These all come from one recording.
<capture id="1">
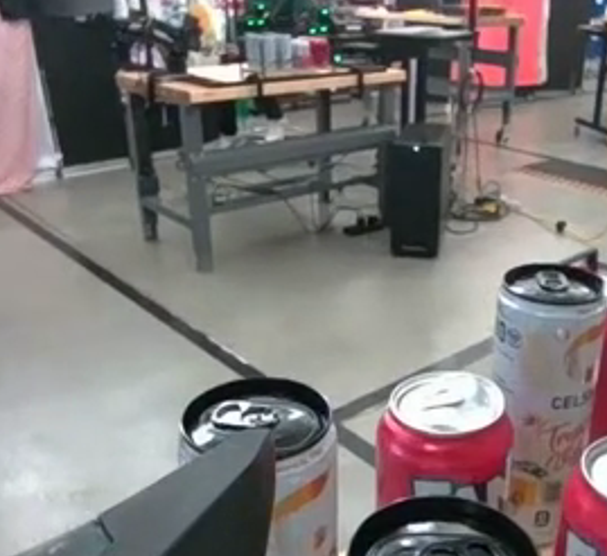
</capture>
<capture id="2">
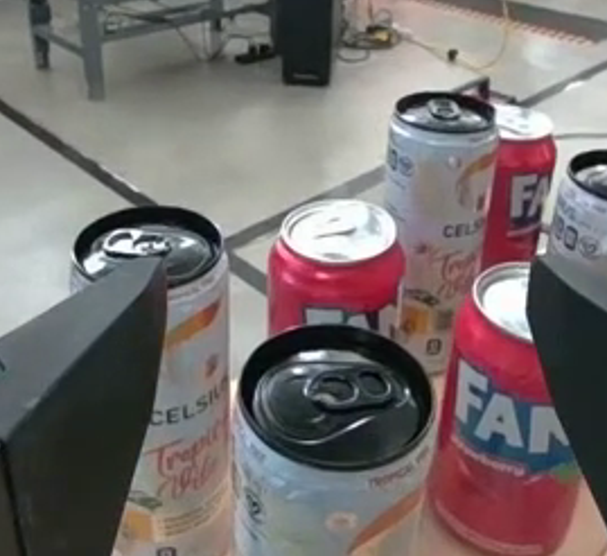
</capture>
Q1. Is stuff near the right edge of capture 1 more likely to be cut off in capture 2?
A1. no

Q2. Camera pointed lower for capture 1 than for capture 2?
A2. no

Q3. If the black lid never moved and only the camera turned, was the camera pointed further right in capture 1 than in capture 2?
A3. no

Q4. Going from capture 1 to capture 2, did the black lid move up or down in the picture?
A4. up

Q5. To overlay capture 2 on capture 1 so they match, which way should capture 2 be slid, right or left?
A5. right

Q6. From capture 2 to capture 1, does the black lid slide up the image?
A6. no

